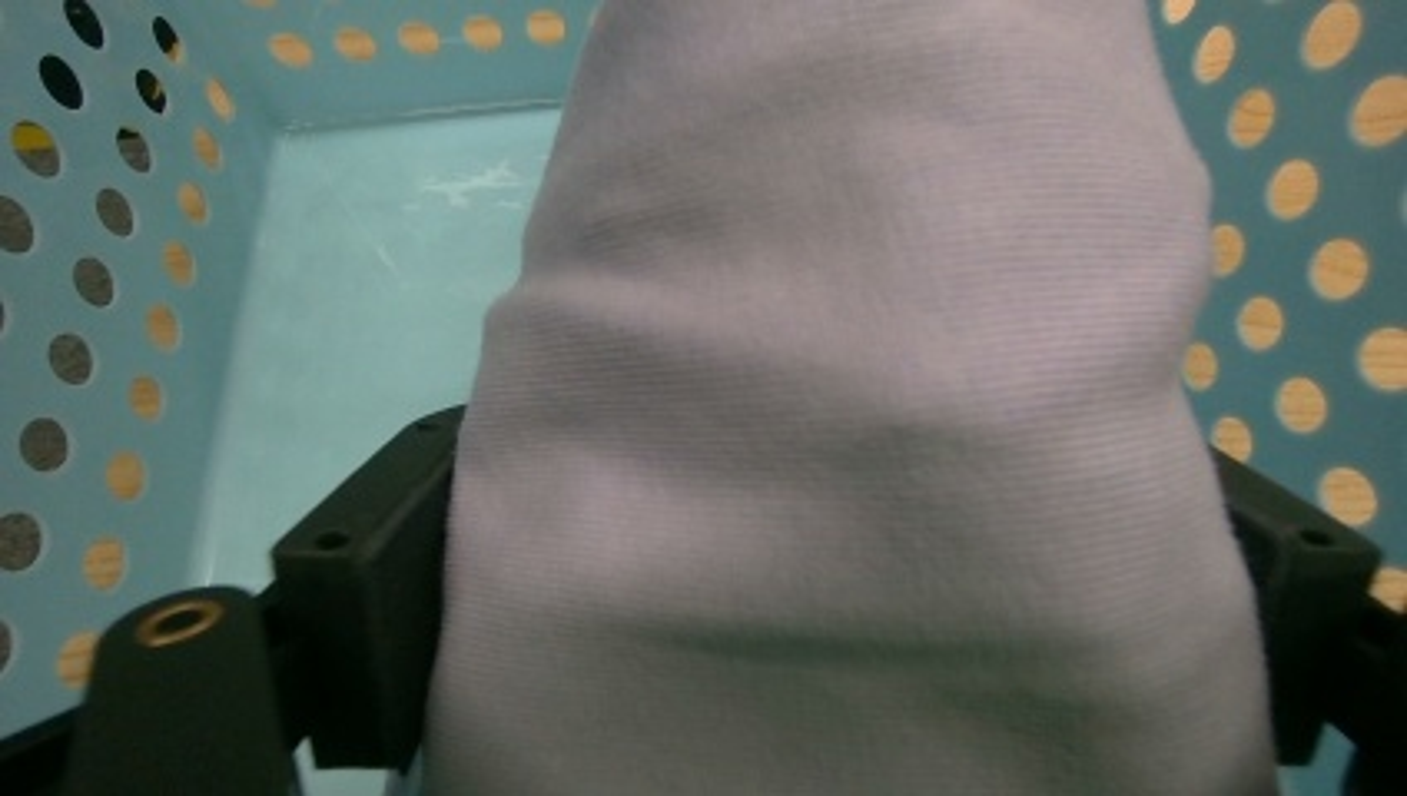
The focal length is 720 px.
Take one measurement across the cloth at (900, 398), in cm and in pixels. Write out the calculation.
True size ≈ 5.9 cm
Edge pixels: (472, 398), (1186, 398)
Size in the image = 1186 - 472 = 714 px
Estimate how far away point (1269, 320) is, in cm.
11.6
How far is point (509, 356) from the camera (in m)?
0.063
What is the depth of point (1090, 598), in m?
0.047
